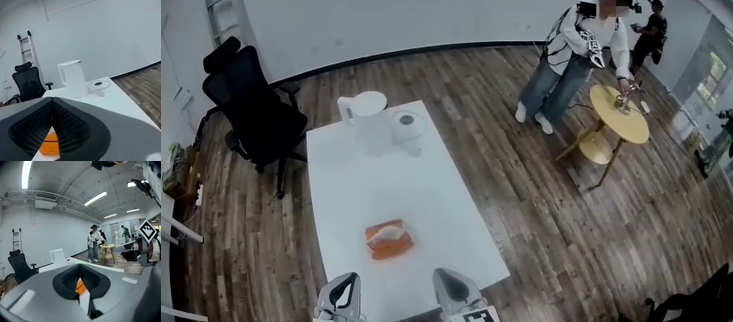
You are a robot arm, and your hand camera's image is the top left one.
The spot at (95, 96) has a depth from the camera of 0.66 meters.
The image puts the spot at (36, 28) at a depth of 2.10 meters.
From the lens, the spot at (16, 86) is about 2.64 meters away.
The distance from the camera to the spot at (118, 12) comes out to 1.99 meters.
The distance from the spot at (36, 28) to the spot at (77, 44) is 1.13 meters.
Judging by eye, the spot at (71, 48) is 2.28 meters from the camera.
